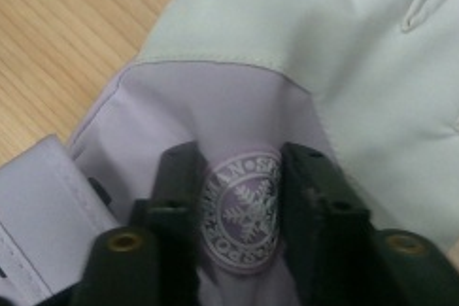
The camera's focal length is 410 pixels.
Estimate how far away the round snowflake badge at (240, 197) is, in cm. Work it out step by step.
True size ≈ 2.8 cm
Edges: (240, 155), (240, 274)
Size in pixels = 274 − 155 = 119 px
Distance from the camera = focal length × true size / size in pixels = 410 × 2.8 / 119 = 9.6 cm
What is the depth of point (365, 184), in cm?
12.3
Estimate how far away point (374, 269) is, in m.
0.067
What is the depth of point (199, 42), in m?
0.105
